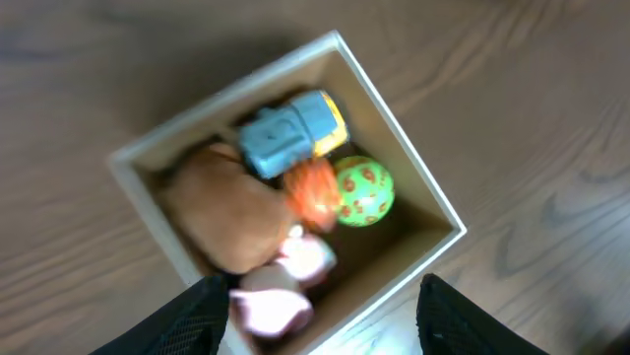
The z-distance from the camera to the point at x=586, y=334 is 37.5 centimetres.
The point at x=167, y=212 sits 23.0 centimetres from the camera.
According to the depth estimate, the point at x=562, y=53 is 41.4 centimetres from the camera.
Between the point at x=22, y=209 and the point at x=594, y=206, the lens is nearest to the point at x=22, y=209.
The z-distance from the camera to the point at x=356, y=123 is 29.5 centimetres.
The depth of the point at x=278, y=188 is 26.6 centimetres.
